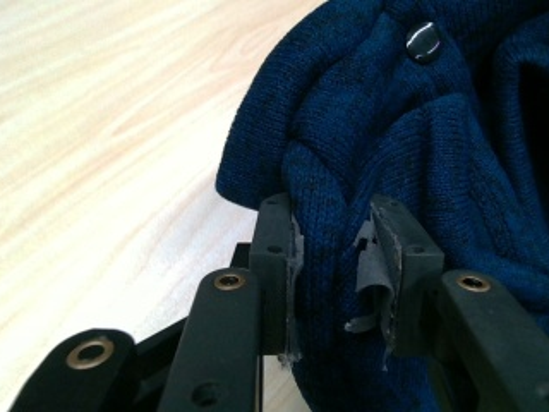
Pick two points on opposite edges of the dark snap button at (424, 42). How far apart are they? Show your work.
Physical size ~ 1.1 cm
Opposite edges: (405, 42), (440, 42)
Size in the image = 440 - 405 = 35 px
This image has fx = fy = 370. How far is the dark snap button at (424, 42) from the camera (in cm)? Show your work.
Distance from the camera = focal length * physical size / size in the image = 370 * 1.1 / 35 = 11.6 cm
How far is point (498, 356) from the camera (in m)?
0.051
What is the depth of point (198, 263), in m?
0.177
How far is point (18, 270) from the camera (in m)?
0.171
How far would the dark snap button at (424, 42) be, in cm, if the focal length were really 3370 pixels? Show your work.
Distance from the camera = focal length * physical size / size in the image = 3370 * 1.1 / 35 = 105.9 cm
